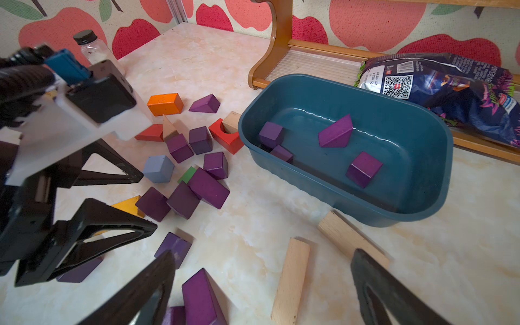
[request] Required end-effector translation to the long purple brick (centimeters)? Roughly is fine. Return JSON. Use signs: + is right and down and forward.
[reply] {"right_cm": -7, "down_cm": 12, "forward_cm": 5}
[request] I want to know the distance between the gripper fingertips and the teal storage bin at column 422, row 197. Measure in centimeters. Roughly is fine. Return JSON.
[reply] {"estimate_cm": 21}
